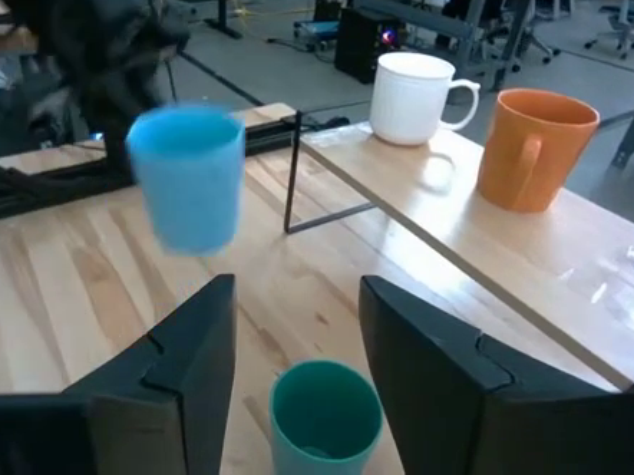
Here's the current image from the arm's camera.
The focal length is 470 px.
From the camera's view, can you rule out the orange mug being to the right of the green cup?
no
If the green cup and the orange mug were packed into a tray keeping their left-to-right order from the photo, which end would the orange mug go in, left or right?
right
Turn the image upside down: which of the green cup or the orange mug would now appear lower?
the orange mug
